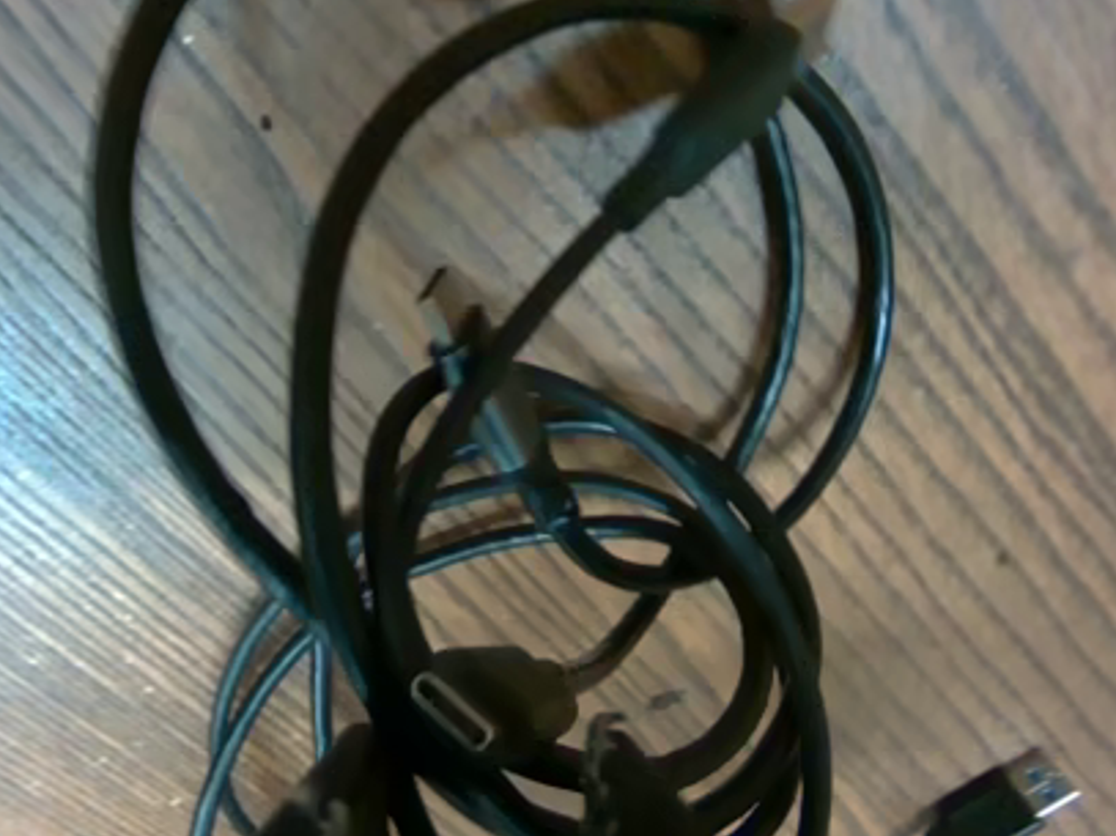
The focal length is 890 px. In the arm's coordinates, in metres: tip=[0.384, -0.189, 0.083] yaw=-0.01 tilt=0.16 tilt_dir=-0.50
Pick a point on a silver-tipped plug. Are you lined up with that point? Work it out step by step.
Silver-tipped plug: at (1013, 793)
Going straight down, the gripper lands at: (485, 771)
Error right in the picture ≈ 0.161 m
Error up in the picture ≈ -0.128 m
Picture right, in the arm's axes = (cos(yaw), sin(yaw)) = (cos(-0.01), sin(-0.01)) = (1.000, -0.010)
Picture up, in the arm's axes = (-sin(yaw), cos(yaw)) = (0.010, 1.000)
Move = error right · picture right + error up · picture up = 0.161 · (1.000, -0.010) + (-0.128) · (0.010, 1.000) = (0.160, -0.130) m
Goal = tip + move = (0.384, -0.189) + (0.160, -0.130) = (0.544, -0.319) m
Distance to move = √(0.160² + (-0.130)²) = 0.206 m
Lined up (within 0.02 m)? 0.206 ≥ 0.02, so no
